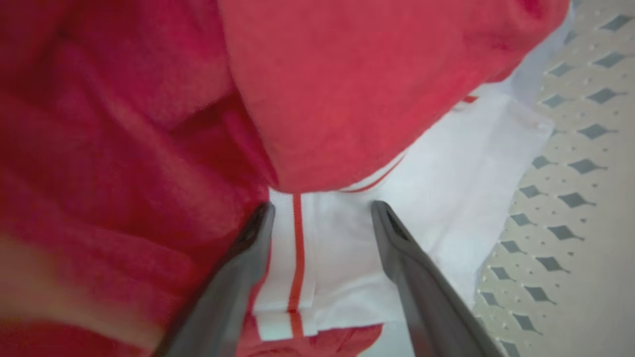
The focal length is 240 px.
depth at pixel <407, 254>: 0.08 meters
